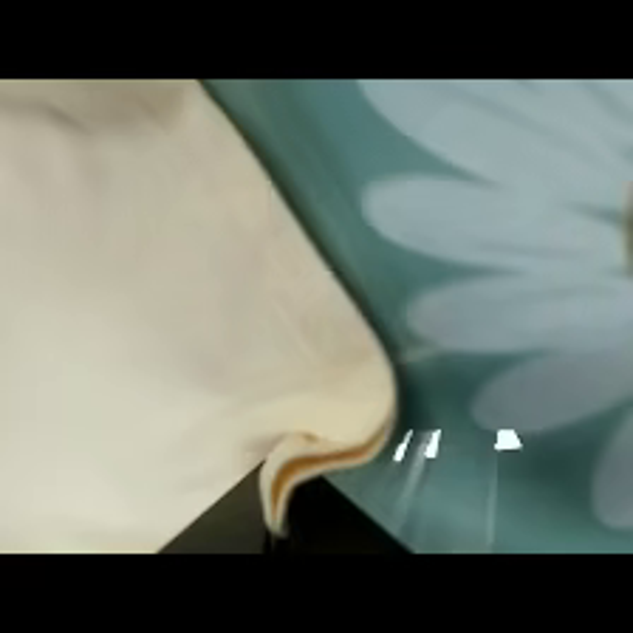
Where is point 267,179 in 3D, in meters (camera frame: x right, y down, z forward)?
(-0.002, -0.037, 0.138)

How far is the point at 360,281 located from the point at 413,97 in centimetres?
4.2

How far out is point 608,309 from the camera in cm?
11.5

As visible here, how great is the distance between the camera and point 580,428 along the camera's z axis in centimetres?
13.4

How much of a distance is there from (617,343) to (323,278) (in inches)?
2.36

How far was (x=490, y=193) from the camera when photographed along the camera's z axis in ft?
0.375

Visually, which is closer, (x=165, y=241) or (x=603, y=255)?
(x=603, y=255)

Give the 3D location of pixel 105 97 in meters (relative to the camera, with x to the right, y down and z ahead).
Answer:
(-0.038, -0.057, 0.146)

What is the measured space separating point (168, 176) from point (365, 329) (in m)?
0.058

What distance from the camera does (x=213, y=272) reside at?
0.157 meters

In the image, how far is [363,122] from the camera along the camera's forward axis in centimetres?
11.9

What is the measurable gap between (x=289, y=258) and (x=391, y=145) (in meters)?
0.037

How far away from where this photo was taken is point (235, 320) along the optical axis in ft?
0.529

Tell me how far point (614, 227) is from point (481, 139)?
2.6cm

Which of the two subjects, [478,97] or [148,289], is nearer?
[478,97]

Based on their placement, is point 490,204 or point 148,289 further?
point 148,289

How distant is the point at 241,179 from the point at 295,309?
0.032 m

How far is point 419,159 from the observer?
0.118m

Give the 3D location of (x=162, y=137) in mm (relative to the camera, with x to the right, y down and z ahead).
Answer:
(-25, -48, 145)

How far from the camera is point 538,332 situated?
12.5 cm

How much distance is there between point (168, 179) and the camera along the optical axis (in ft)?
0.492
